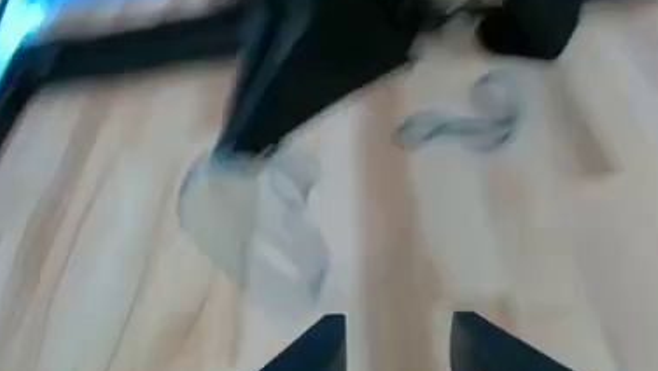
- Compared with the table at pixel (399,359), is the spot at (104,182) farther from the camera? Return a boolean.
= True
- what is distance of the spot at (328,2) to the camera
Use millimetres. Number only.
= 210
- Depth reading at the spot at (482,97) in millimetres? Number only.
= 446
- What's the depth of the spot at (497,156) in this frame in millimetres? Number only.
= 395
- Depth estimate for the spot at (587,357), please. Use millimetres. Number only.
= 276
- In terms of distance from the camera, does the spot at (517,326) exceed the spot at (639,97)? Return a boolean.
= False
- Find the real distance, not the image one, between the spot at (482,97) and the table at pixel (399,359). Use millimetres. Number only.
= 234
- what's the real distance the spot at (639,97) to the spot at (587,357)
Use millimetres. Number only.
= 223
